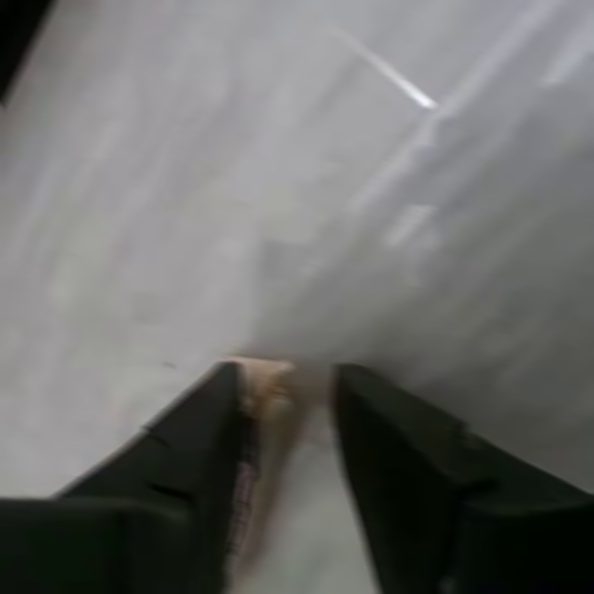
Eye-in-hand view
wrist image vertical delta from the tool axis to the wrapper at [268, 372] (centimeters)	up 0.5
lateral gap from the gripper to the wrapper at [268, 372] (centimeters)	left 0.5
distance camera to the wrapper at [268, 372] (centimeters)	10.9
